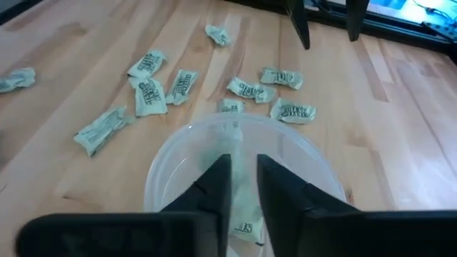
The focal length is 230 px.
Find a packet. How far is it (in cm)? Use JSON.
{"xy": [96, 134], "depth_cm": 21.1}
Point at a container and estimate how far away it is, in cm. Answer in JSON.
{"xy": [193, 148], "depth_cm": 13.9}
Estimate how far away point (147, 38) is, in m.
0.333
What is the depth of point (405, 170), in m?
0.257
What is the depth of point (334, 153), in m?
0.256
